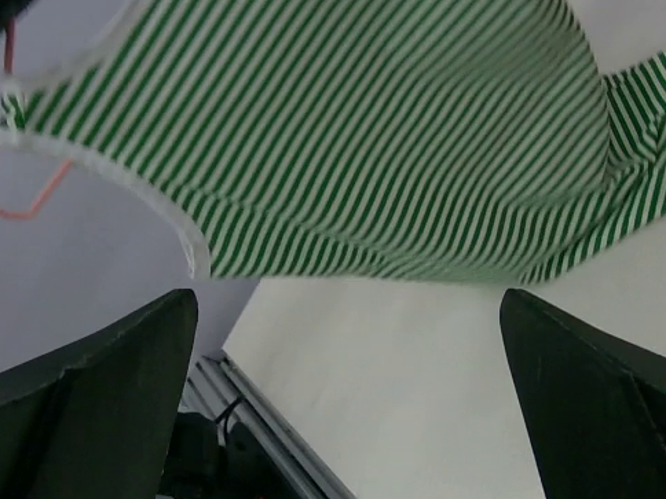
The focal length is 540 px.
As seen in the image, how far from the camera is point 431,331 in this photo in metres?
0.588

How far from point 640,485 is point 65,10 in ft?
2.756

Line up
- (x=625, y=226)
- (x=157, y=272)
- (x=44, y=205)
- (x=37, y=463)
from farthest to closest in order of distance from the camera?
(x=157, y=272) > (x=44, y=205) > (x=625, y=226) > (x=37, y=463)

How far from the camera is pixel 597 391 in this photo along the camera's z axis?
0.091 metres

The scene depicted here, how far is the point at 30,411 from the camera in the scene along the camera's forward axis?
7.5 cm

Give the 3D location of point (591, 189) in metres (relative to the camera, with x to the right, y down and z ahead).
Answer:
(0.218, -0.051, 0.443)

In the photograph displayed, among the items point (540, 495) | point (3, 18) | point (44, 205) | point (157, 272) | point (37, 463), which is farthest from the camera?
point (157, 272)

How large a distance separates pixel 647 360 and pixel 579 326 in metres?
0.018

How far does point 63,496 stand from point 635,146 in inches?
20.23

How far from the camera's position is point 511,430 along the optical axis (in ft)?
1.541

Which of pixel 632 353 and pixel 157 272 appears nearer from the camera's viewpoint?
pixel 632 353

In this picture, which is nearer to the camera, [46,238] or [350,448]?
[350,448]

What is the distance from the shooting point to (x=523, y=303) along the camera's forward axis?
0.130 meters

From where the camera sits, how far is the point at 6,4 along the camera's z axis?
0.297 m

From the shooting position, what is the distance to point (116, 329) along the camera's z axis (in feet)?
0.370

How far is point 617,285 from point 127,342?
0.452m

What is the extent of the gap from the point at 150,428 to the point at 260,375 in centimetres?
69.0

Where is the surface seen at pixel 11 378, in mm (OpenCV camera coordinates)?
(-51, 21, 88)

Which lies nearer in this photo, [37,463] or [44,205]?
[37,463]

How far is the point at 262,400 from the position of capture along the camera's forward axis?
760mm

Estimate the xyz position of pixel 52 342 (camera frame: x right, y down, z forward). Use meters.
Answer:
(-0.417, 0.139, 0.820)

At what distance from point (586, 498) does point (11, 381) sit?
9.9cm

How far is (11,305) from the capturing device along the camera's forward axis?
0.779 metres
